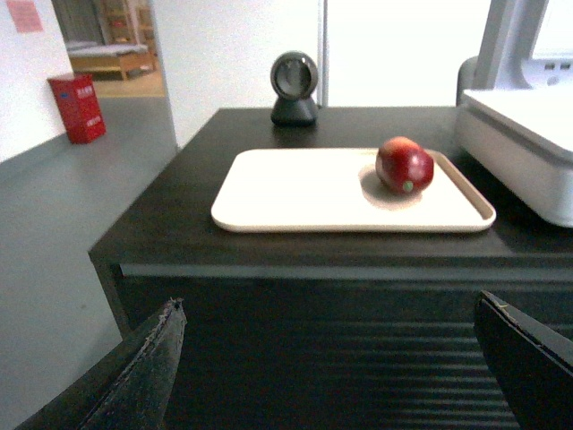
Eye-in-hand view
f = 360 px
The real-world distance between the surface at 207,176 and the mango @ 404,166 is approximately 276 millimeters.
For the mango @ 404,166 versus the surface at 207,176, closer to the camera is the mango @ 404,166.
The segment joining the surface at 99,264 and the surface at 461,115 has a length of 527 millimeters.
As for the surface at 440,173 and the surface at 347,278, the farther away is the surface at 440,173.
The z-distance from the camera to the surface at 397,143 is 445 millimeters.
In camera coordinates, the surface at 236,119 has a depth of 786 millimeters.
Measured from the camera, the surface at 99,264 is 371 millimeters away.
